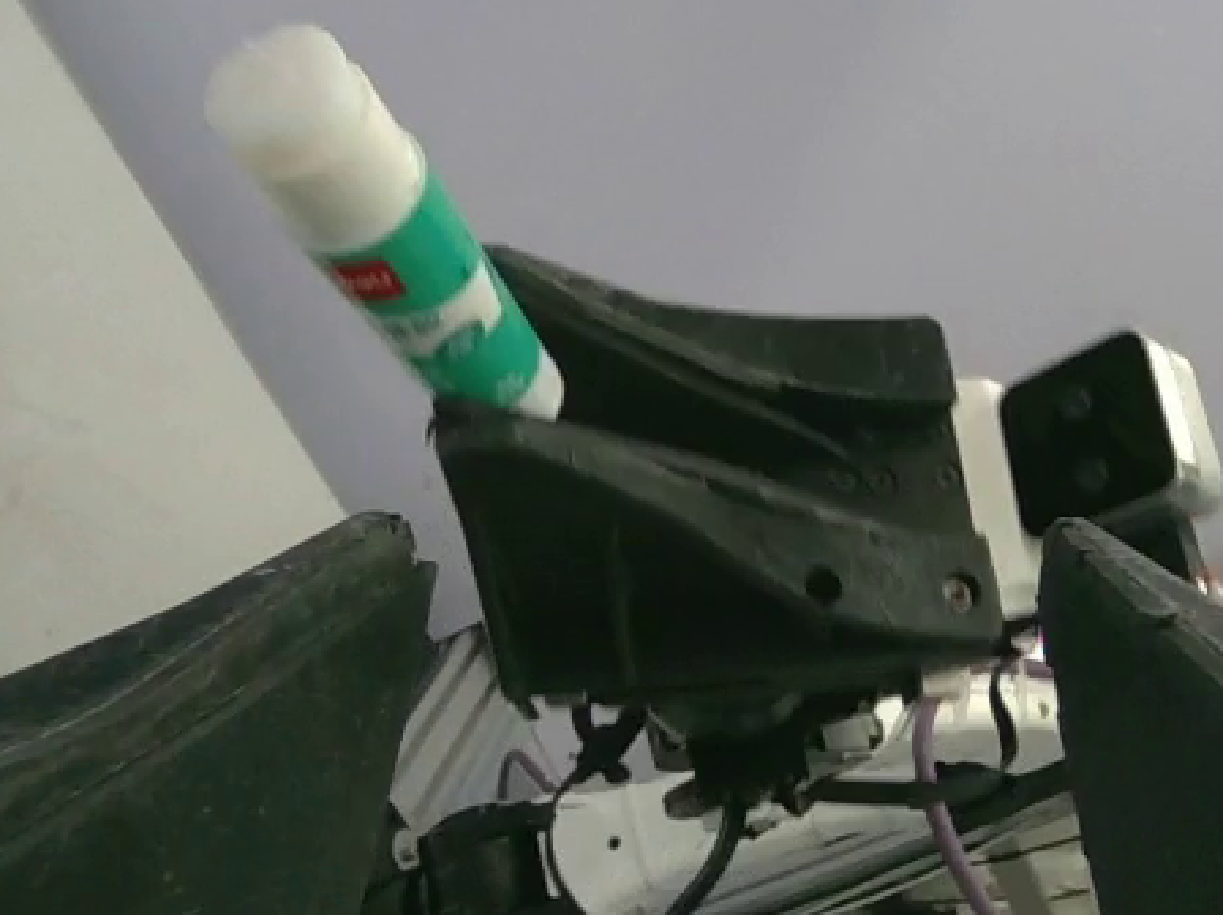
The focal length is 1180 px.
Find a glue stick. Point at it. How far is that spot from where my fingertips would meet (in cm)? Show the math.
Where the fingertips would meet: at (723, 540), depth: about 14.9 cm
Glue stick: at (300, 118), depth: about 12.2 cm
Ahead = object depth - fingertip depth = 12.2 - 14.9 = -2.7 cm
Right of the fingertips: about -4.3 cm
Down from the fingertips: about -4.7 cm
Distance = sqrt(ahead^2 + right^2 + down^2) = sqrt((-2.7)^2 + (-4.3)^2 + (-4.7)^2) = 6.9 cm
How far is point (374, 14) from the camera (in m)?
0.794
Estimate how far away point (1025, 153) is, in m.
0.829
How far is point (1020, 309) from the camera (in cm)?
86.3
